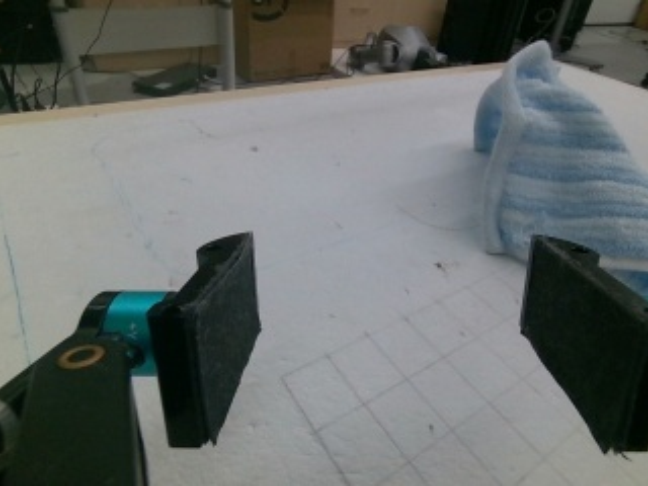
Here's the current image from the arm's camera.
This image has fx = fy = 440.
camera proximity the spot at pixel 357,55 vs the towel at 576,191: the towel at 576,191
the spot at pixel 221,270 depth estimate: 3.3 in
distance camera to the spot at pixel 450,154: 12.9 in
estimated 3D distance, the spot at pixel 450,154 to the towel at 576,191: 5.2 in
